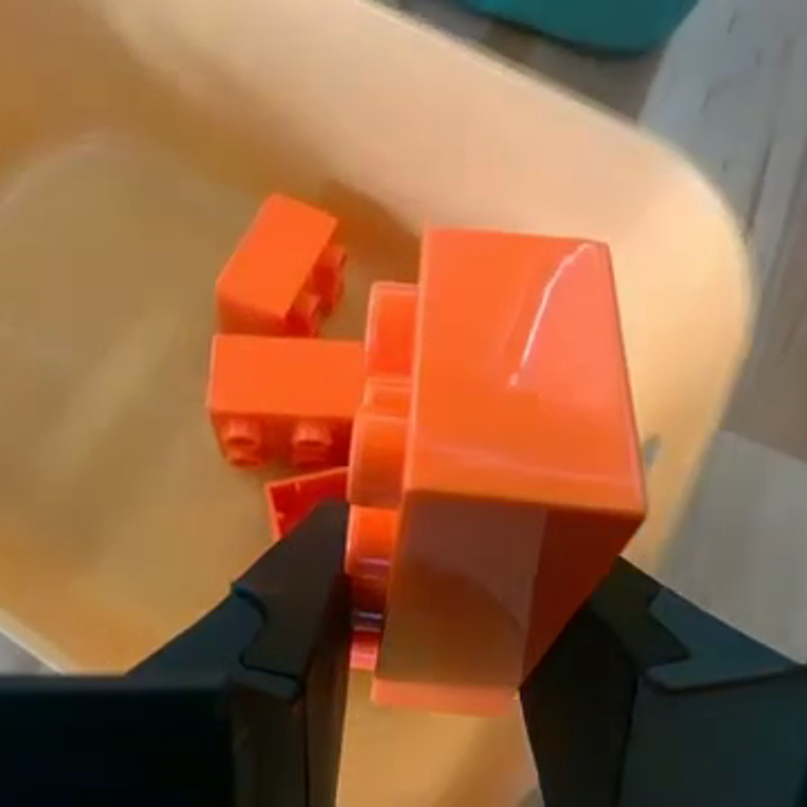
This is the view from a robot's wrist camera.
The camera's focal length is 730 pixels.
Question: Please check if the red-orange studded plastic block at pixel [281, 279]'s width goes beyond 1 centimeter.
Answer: Yes

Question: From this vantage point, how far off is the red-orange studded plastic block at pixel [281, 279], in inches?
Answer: Around 7.1 inches

